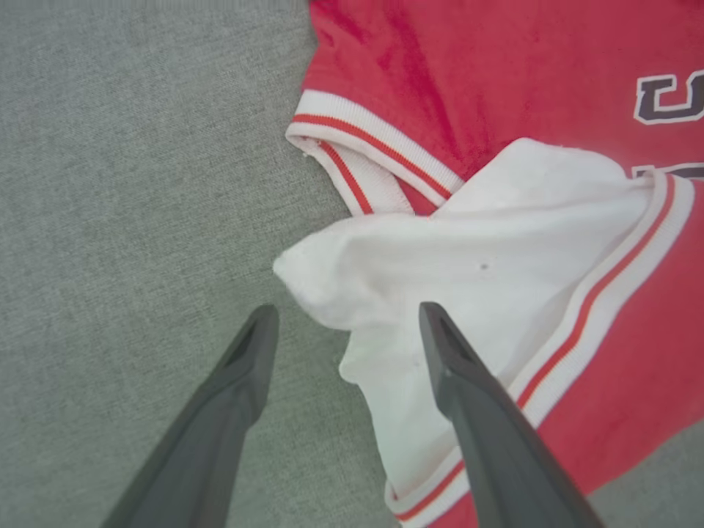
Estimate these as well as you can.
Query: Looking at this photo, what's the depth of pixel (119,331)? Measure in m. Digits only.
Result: 0.154
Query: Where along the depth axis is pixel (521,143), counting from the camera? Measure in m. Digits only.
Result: 0.157
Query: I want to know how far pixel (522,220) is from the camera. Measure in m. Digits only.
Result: 0.149
